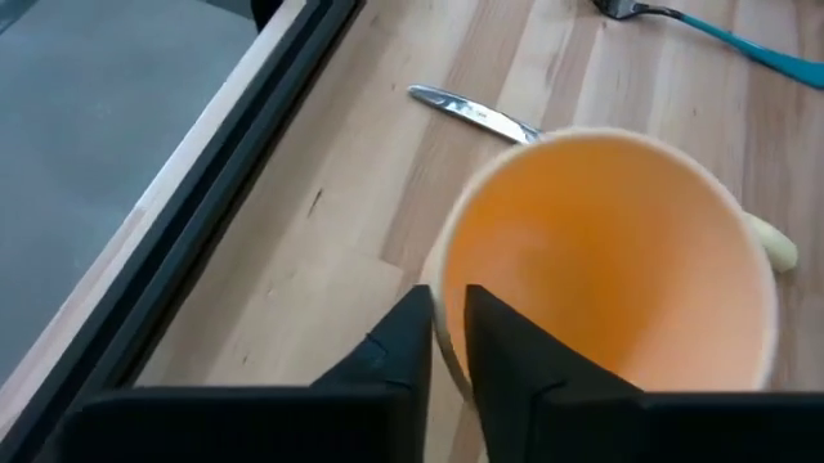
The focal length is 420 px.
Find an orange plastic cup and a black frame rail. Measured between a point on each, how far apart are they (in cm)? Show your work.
Orange plastic cup: pixel (601, 233), depth ≈ 14.4 cm
Black frame rail: pixel (104, 358), depth ≈ 15.4 cm
Offset in the image plane ≈ 18.6 cm
Depth offset = 15.4 - 14.4 = 1.0 cm
Total distance = sqrt(offset in the image plane^2 + depth offset^2) = sqrt(18.6^2 + 1.0^2) = 18.6 cm
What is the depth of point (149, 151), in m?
1.132
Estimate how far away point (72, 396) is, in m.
0.148
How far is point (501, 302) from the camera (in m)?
0.093
